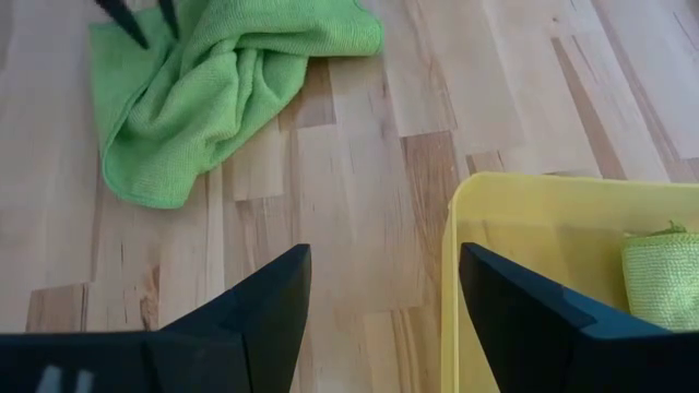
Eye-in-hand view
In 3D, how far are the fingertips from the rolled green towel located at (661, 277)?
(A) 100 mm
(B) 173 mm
B
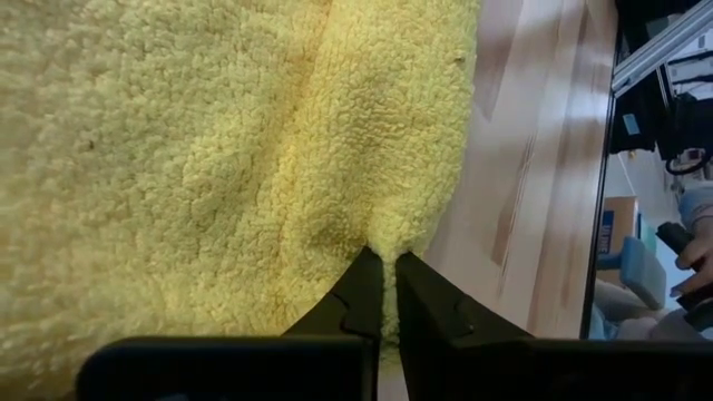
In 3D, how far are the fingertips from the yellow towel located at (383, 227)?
13 mm
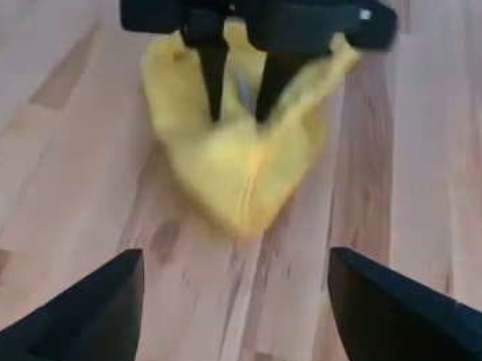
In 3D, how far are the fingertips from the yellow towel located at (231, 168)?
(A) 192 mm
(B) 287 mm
A
